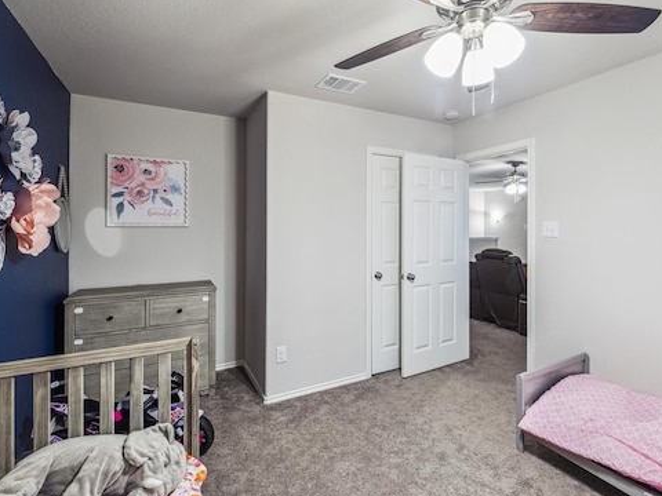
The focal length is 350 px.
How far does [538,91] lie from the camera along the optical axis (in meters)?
2.50

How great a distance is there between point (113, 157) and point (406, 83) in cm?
244

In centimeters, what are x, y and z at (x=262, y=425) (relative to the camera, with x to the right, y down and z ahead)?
(-44, 119, 246)

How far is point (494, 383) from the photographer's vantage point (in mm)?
2894

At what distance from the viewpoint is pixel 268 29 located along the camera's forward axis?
6.22ft

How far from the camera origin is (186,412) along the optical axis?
159cm

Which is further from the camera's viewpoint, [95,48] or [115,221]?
[115,221]

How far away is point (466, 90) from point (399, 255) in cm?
149

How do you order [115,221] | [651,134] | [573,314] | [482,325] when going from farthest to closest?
[482,325] → [115,221] → [573,314] → [651,134]

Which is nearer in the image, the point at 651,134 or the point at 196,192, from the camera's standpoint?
the point at 651,134

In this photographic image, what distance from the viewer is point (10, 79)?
73.3 inches

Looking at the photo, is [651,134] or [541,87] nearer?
[651,134]

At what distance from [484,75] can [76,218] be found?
10.4 ft

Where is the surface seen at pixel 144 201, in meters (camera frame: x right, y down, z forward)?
(-1.57, -0.40, 3.23)

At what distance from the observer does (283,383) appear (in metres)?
2.82

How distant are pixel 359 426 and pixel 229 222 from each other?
7.09ft

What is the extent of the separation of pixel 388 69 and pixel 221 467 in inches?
101

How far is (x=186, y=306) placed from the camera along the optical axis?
9.67 feet

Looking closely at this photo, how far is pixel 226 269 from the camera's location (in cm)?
351

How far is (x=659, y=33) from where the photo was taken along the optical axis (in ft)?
5.52

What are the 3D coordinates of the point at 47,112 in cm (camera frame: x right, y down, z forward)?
(-177, -86, 246)

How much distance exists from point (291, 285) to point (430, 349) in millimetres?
1456

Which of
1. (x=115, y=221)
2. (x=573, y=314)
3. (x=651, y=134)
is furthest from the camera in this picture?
(x=115, y=221)
